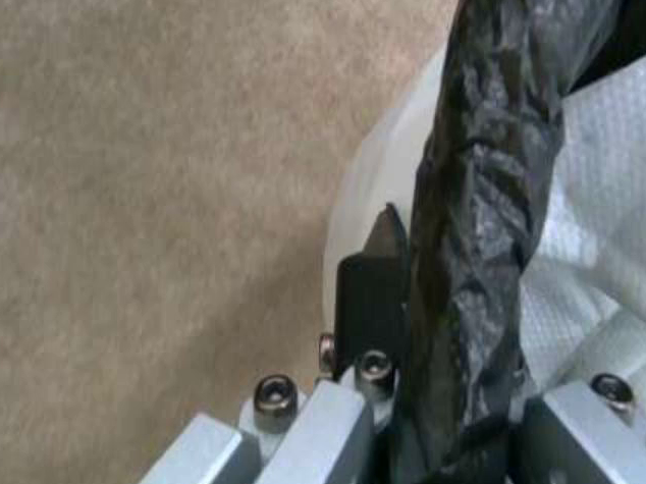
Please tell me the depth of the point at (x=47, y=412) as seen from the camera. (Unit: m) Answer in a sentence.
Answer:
From the lens, the point at (x=47, y=412) is about 0.360 m away.
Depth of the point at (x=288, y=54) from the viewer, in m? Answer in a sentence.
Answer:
Relative to the camera, the point at (x=288, y=54) sits at a depth of 0.478 m.
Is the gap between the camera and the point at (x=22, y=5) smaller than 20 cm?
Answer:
Nope.
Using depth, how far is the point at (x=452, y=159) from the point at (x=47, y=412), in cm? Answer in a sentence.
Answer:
Measured point to point, the point at (x=452, y=159) and the point at (x=47, y=412) are 36.6 cm apart.
